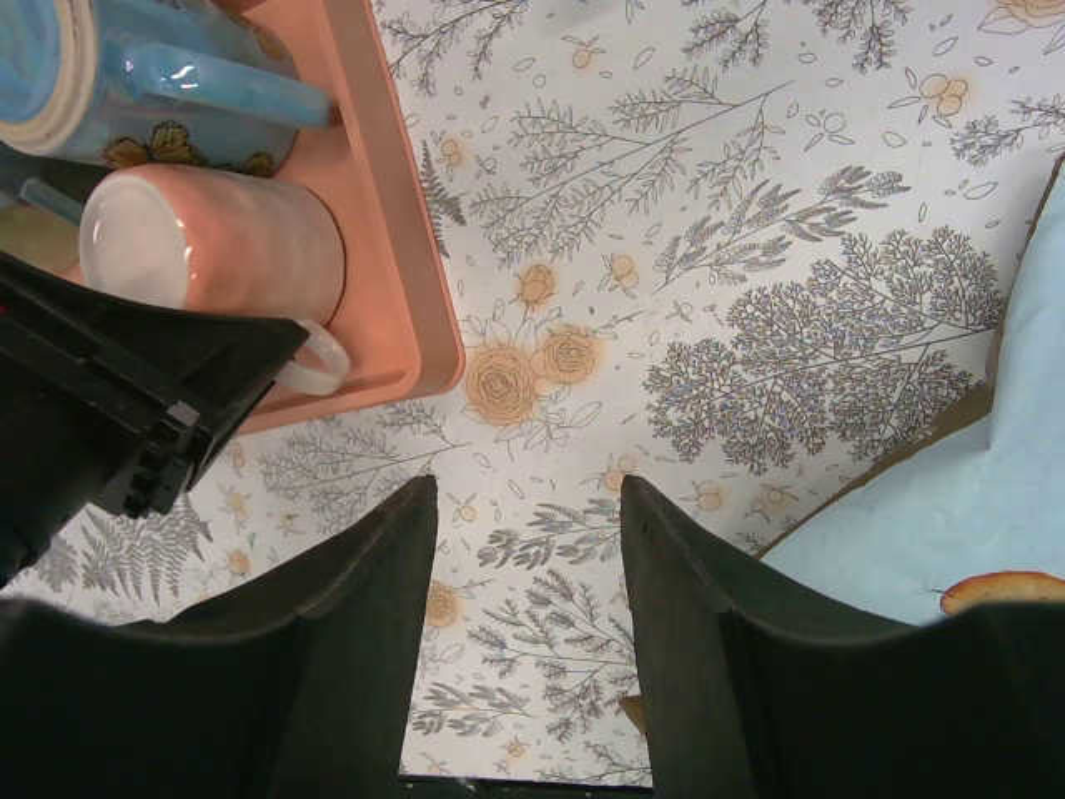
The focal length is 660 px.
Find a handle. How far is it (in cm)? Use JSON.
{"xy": [163, 70], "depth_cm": 25.2}
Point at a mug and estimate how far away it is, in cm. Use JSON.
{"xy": [172, 237], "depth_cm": 27.2}
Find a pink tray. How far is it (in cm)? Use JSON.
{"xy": [393, 320], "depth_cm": 34.6}
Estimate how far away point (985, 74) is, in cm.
24.8
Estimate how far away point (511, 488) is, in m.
0.356
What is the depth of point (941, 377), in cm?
27.2
